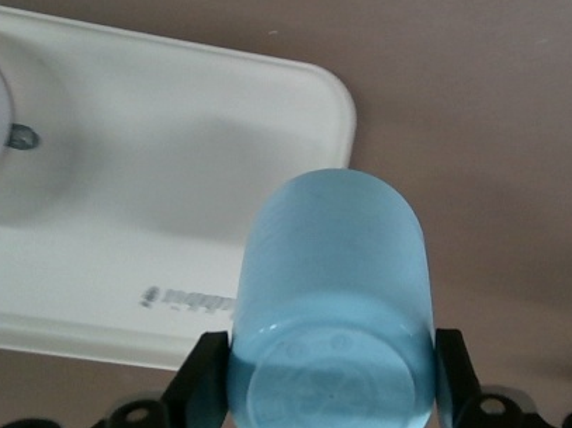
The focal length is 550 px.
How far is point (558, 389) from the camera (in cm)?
40.1
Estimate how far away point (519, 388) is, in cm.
39.8
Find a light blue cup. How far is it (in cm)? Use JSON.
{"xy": [332, 343], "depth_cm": 13.5}
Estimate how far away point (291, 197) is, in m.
0.19
